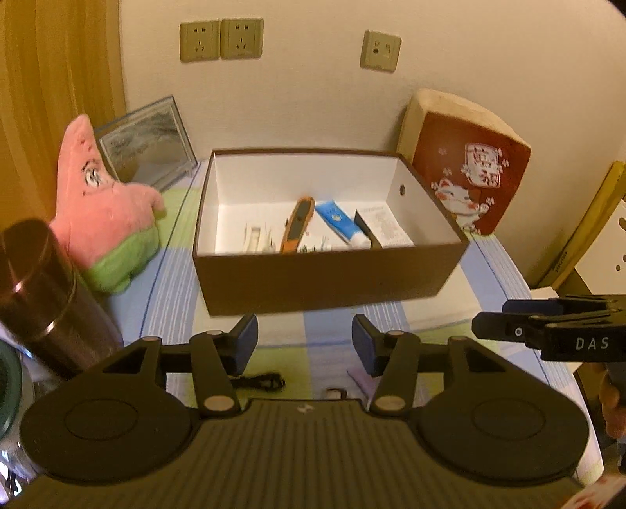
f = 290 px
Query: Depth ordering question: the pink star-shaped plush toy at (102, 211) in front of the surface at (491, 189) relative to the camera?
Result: Yes
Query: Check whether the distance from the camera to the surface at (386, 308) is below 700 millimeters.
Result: Yes
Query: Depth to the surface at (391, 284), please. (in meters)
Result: 0.371 meters
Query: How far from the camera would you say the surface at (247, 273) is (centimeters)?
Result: 30.9 centimeters
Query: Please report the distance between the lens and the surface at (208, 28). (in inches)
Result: 17.1 inches
